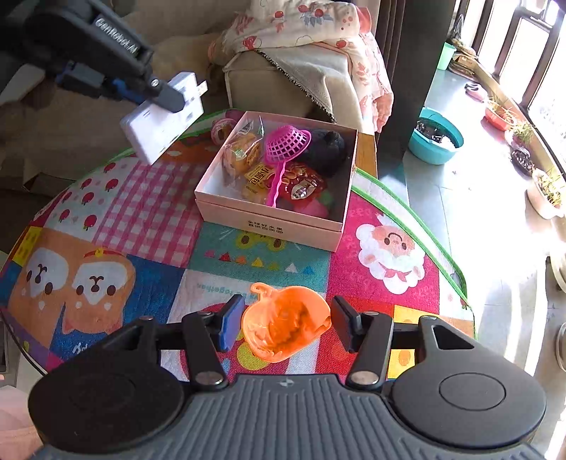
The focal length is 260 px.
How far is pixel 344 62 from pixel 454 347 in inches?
21.20

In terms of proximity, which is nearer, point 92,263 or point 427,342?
point 427,342

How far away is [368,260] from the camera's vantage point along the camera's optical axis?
13.94 inches

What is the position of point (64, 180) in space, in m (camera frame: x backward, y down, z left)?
(-0.780, -0.235, 0.913)

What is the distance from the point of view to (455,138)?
3.918 ft

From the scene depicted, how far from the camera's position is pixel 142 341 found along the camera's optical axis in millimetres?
70

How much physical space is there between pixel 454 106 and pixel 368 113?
5.754 ft

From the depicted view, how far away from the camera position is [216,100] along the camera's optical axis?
2.251ft

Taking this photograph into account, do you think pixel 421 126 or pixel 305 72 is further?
pixel 421 126

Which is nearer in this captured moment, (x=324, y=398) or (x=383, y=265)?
(x=324, y=398)

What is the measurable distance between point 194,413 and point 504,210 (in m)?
1.656

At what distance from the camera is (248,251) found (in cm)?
36.4

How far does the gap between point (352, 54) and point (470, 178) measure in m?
1.179

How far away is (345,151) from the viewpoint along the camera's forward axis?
15.61 inches

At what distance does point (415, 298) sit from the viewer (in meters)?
0.340

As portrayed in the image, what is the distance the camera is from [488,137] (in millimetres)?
1447

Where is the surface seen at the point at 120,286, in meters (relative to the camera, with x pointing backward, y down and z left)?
(-0.329, 0.072, 0.244)
